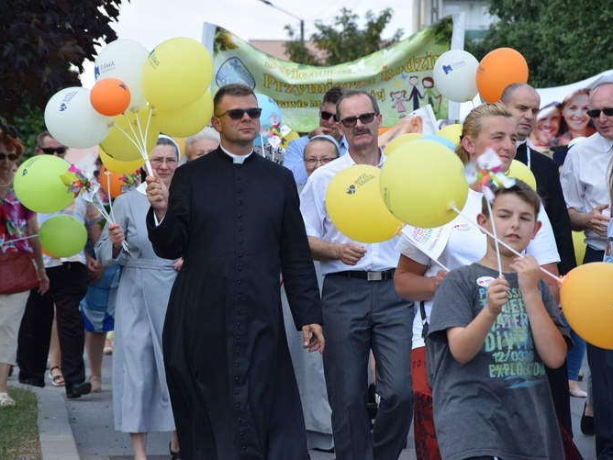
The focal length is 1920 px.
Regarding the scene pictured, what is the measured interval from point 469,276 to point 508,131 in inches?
60.8

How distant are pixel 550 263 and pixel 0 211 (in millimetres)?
8225

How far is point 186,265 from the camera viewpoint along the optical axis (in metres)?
10.2

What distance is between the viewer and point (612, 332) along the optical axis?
24.9ft

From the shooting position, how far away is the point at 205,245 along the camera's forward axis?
1010cm

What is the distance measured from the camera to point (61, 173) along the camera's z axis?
12.9 meters

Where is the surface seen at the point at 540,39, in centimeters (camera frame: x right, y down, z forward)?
(781, -633, 6411)

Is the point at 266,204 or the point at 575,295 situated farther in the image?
the point at 266,204

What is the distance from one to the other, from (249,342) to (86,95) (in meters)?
1.62

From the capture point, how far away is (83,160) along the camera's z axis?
33.3 m

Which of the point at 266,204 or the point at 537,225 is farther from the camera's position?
the point at 266,204

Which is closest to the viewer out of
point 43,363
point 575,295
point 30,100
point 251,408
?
point 575,295

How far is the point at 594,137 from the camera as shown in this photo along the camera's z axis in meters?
13.4

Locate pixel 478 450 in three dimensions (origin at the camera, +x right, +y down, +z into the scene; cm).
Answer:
(67, 86, 754)

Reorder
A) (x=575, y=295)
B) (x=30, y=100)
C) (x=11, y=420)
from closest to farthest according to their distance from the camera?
(x=575, y=295), (x=30, y=100), (x=11, y=420)

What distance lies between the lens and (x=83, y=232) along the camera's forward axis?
50.4 feet

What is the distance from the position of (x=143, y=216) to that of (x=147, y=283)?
18.4 inches

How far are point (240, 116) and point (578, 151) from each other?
12.3 feet

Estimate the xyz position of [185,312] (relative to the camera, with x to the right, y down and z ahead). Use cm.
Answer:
(-63, 43, 1010)

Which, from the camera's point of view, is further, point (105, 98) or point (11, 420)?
point (11, 420)

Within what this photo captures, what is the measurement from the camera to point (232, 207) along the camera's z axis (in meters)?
10.2

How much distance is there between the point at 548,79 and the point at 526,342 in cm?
5678

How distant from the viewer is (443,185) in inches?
312
